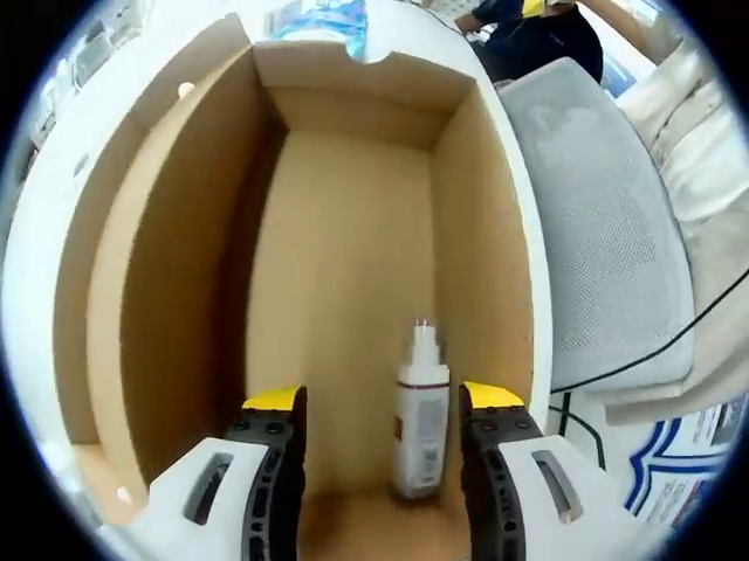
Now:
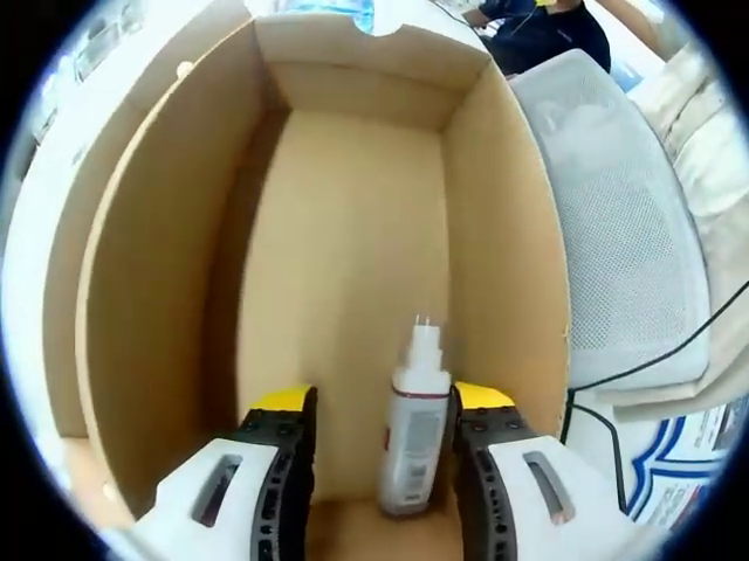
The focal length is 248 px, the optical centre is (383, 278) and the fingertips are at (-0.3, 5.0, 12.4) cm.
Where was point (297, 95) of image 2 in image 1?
[295, 117]
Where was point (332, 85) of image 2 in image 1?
[328, 108]
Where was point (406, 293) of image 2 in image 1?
[400, 299]
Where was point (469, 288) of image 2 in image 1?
[455, 294]
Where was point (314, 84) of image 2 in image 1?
[310, 107]
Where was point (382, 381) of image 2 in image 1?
[385, 378]
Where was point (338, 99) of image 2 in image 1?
[333, 121]
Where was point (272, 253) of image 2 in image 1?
[276, 263]
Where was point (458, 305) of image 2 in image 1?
[446, 309]
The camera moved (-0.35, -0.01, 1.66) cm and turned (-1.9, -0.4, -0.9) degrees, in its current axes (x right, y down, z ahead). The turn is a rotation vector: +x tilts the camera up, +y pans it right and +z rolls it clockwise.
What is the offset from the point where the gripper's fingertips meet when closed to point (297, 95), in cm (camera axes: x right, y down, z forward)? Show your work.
In image 1: (295, 117)
Lens distortion: too large to triangulate
Depth by eye ~ 14.0 cm
Right of the camera ~ -6.4 cm
Down from the camera ~ -13.8 cm
Offset = (right, down, depth) - fingertips = (-6.4, -13.8, 14.0) - (-0.3, 5.0, 12.4) = (-6.1, -18.8, 1.6) cm
Would the fingertips close on that exact spot? no
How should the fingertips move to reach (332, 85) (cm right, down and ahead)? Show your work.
In image 1: (328, 108)
Lens distortion: too large to triangulate
Depth by eye ~ 13.4 cm
Right of the camera ~ -3.6 cm
Down from the camera ~ -13.7 cm
Offset = (right, down, depth) - fingertips = (-3.6, -13.7, 13.4) - (-0.3, 5.0, 12.4) = (-3.3, -18.7, 1.0) cm
Would the fingertips close on that exact spot? no
